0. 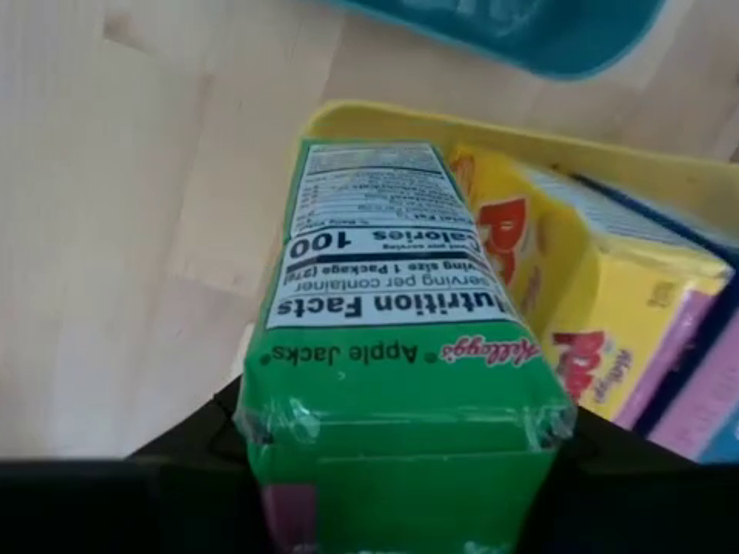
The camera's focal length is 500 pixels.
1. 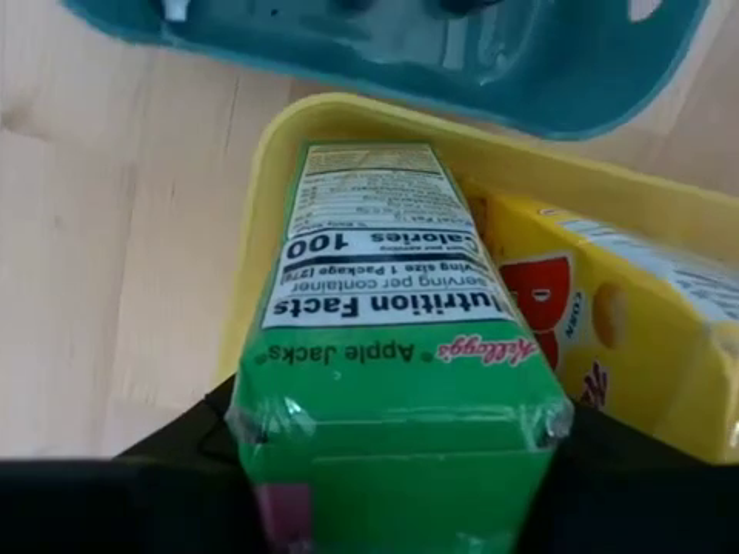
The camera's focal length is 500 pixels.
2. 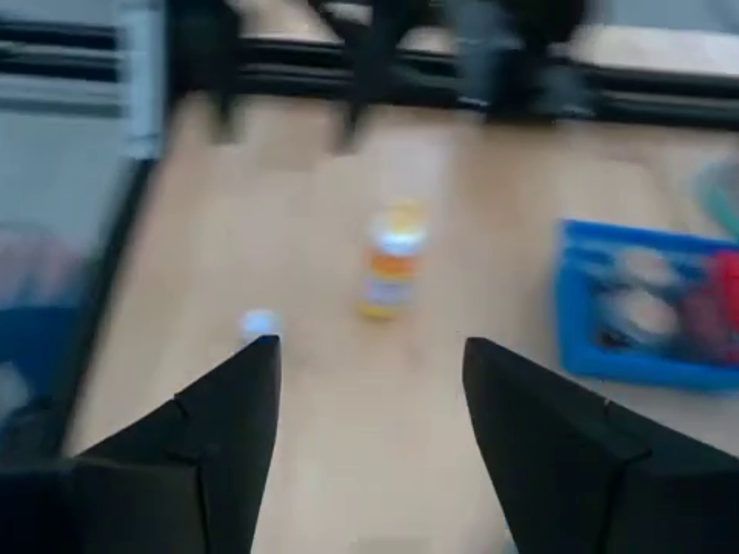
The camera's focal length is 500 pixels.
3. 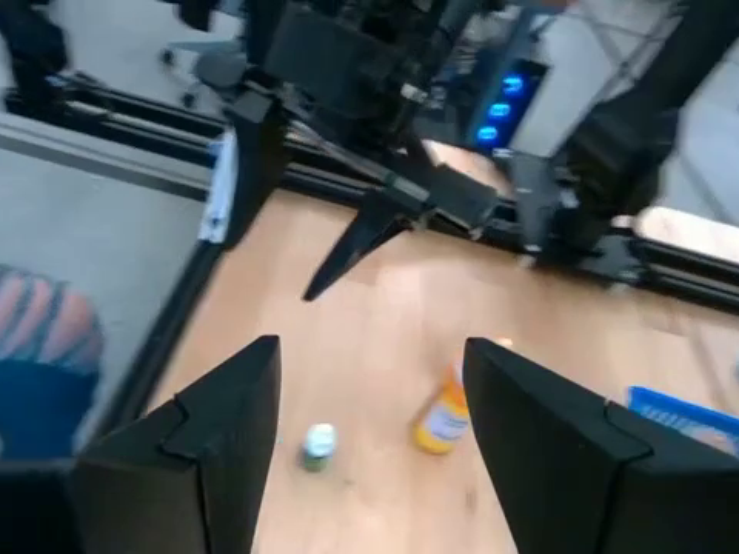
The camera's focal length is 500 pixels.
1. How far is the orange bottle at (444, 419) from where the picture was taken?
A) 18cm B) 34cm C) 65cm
B)
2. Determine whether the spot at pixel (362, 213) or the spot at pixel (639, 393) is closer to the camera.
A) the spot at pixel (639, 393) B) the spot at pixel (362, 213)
B)
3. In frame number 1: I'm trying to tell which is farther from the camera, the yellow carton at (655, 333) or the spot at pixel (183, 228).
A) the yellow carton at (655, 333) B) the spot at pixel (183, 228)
B)
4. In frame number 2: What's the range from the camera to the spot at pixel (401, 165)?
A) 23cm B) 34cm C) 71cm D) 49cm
D)
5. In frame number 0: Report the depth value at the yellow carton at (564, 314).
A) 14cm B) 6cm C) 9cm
A)
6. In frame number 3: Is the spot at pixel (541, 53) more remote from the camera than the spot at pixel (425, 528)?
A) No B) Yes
B)
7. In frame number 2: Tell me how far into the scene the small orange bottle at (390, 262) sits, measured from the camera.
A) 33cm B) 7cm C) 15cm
A)
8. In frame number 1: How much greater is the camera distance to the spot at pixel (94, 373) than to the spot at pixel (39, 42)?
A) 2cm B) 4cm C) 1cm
B)
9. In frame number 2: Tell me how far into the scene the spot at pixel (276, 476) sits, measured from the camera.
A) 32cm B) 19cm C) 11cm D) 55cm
A)
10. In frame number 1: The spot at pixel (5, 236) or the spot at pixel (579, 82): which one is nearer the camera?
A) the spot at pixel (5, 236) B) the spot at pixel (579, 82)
B)
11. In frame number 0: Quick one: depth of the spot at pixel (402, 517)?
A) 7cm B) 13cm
A)
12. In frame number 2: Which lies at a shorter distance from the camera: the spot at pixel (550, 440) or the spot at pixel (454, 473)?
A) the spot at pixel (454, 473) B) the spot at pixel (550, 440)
B)
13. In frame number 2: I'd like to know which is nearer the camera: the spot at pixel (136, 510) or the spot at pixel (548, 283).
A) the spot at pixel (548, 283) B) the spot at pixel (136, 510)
B)
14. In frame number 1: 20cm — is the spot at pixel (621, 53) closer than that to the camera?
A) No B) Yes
B)
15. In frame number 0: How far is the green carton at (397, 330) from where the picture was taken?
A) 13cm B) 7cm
B)
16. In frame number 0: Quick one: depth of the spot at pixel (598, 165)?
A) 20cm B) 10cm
A)
